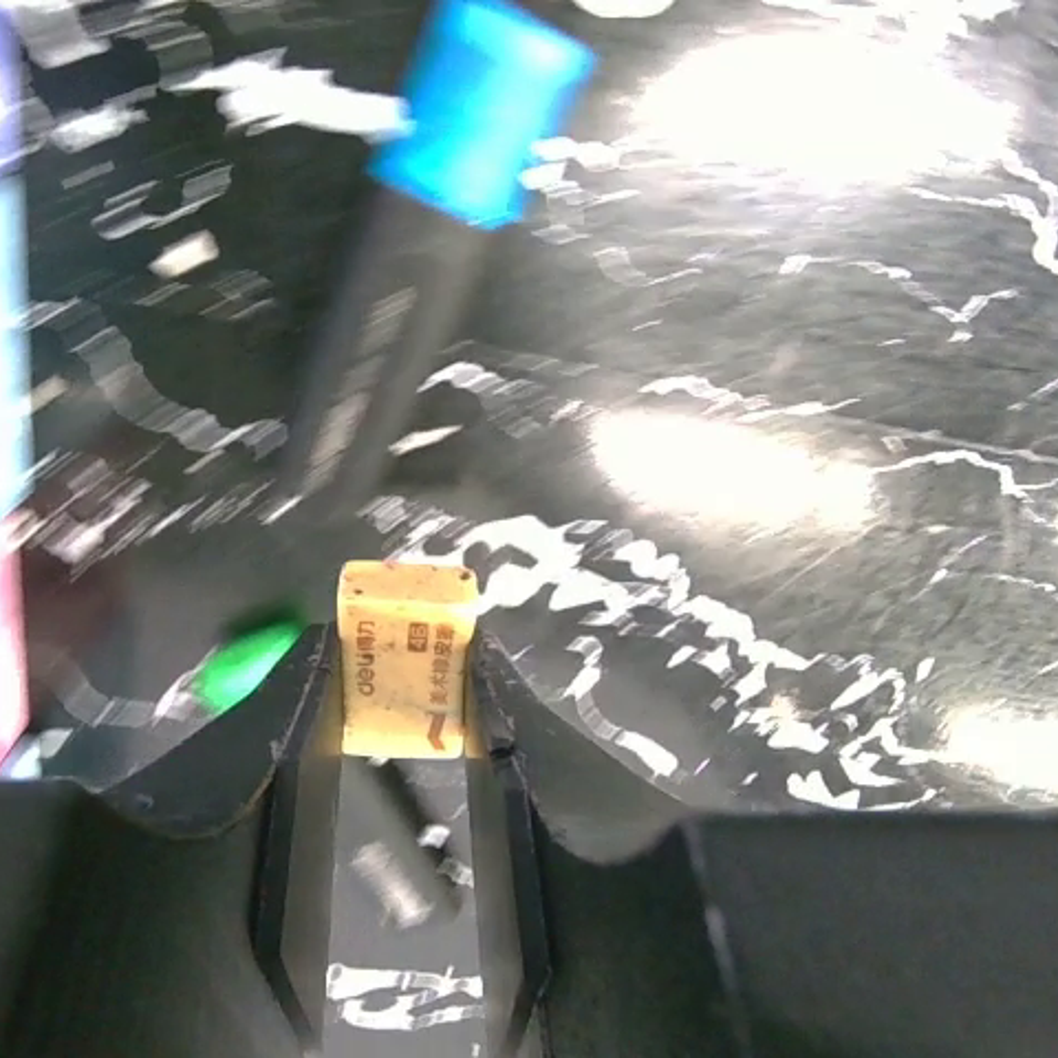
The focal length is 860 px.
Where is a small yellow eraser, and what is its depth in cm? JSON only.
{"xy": [404, 611], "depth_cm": 13.2}
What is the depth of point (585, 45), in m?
0.164
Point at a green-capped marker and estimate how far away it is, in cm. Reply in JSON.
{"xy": [247, 660], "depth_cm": 21.5}
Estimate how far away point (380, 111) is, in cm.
17.1
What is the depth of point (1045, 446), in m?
0.194
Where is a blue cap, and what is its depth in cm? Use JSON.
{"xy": [497, 76], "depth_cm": 15.4}
